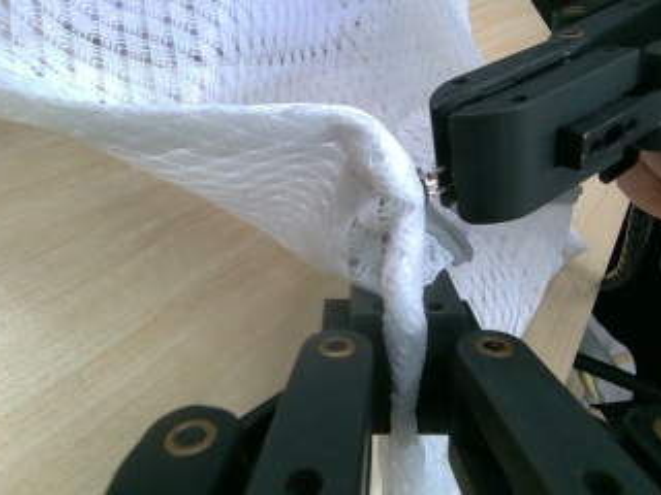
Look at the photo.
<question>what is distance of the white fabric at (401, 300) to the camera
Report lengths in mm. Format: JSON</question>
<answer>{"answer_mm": 80}</answer>
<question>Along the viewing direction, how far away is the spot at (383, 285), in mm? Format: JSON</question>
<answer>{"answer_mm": 83}</answer>
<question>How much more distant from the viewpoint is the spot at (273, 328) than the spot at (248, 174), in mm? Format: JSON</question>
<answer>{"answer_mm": 57}</answer>
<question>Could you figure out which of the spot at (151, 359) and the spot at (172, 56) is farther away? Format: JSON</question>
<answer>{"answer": "spot at (172, 56)"}</answer>
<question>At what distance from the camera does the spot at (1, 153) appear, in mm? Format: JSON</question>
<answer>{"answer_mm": 121}</answer>
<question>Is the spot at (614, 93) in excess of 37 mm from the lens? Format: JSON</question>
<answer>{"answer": true}</answer>
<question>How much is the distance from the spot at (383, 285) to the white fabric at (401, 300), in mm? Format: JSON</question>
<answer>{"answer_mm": 5}</answer>
